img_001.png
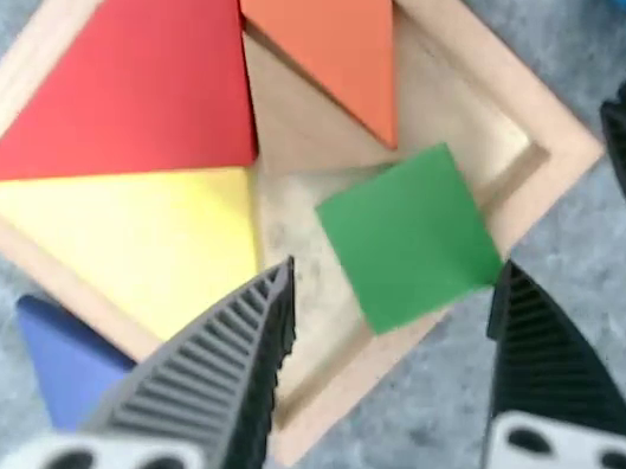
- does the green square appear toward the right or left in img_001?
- right
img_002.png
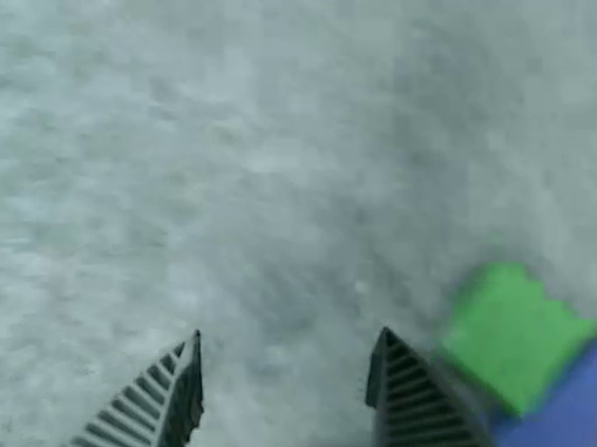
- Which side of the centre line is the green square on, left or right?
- right
